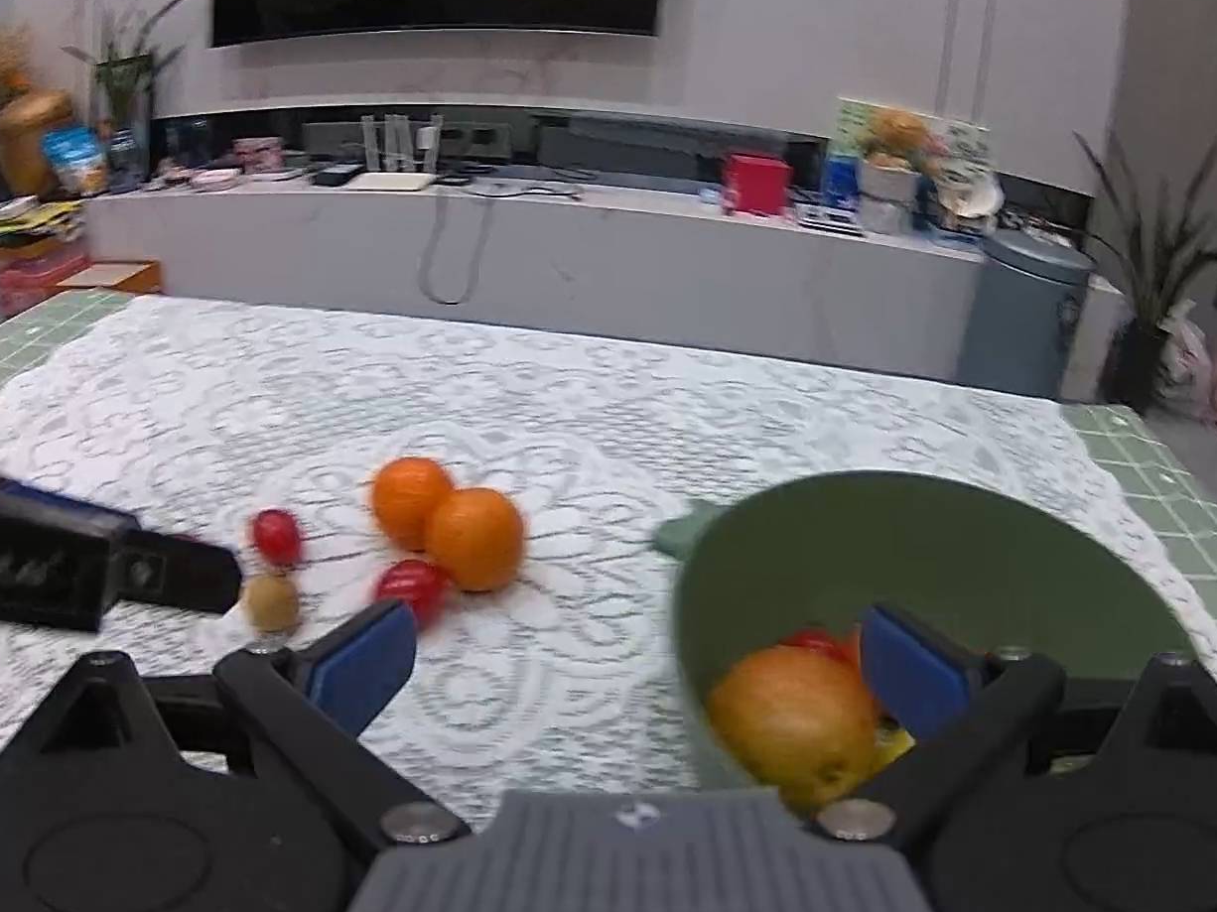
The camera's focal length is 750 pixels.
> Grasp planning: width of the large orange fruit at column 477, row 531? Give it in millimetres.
Around 44 mm across.
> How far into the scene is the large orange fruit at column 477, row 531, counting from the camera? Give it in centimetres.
The large orange fruit at column 477, row 531 sits about 32.2 cm away.
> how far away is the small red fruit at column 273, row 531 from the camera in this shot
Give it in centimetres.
Roughly 32.9 cm.
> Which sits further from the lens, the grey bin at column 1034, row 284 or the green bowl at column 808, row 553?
I'd go with the grey bin.
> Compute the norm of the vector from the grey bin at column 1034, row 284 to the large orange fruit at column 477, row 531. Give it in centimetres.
Close to 136.9 cm.
